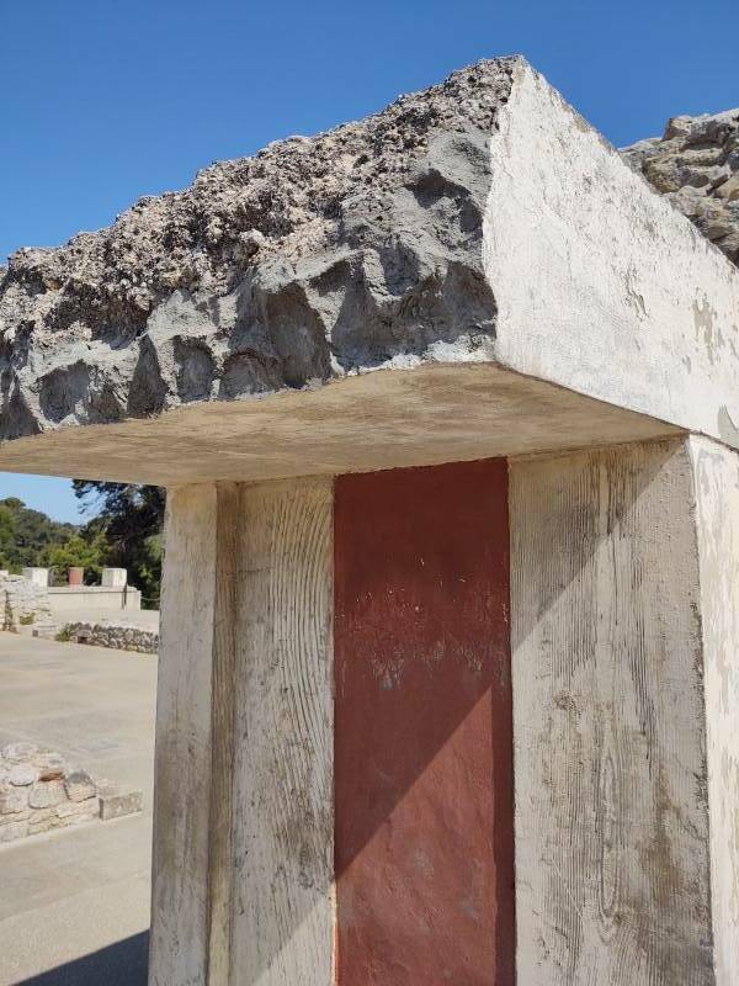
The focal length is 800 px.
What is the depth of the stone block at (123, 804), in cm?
613.3
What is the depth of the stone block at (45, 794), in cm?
581.6
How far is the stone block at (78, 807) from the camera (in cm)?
595.3
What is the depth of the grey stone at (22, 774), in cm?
581.2
